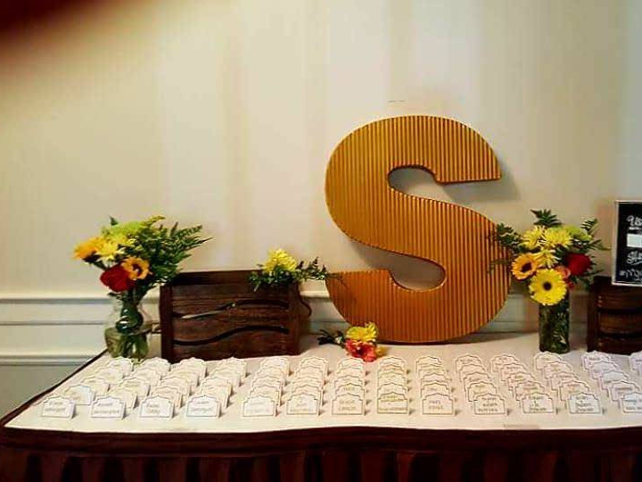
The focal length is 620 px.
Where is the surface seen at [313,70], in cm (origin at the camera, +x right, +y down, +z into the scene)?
(-2, -43, 156)

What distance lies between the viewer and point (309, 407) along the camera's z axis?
3.61 ft

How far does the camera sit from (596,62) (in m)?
1.52

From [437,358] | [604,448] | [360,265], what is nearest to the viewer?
[604,448]

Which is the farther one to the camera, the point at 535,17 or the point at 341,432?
the point at 535,17

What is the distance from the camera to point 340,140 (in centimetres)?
157

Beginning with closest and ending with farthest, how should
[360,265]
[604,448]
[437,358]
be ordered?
[604,448]
[437,358]
[360,265]

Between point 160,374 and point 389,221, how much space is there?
62 cm

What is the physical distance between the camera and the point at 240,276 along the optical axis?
148 cm

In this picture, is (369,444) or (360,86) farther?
(360,86)

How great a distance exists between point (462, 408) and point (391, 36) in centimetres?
92

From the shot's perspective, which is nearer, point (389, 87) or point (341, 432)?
point (341, 432)

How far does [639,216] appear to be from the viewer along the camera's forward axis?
4.59ft

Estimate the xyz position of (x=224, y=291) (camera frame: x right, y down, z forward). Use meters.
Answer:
(-0.21, 0.11, 1.39)

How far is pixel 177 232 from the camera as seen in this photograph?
1.45 metres

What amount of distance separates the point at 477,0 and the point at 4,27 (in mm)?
1196

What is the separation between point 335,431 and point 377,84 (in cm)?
88

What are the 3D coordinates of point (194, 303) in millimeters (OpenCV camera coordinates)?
(-279, 139, 1382)

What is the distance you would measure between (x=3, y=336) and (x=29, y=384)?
15 centimetres

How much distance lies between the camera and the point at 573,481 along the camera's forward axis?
3.32 ft

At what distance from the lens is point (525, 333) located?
158cm

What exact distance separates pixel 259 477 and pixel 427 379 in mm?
368

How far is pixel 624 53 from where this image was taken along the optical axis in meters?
1.51
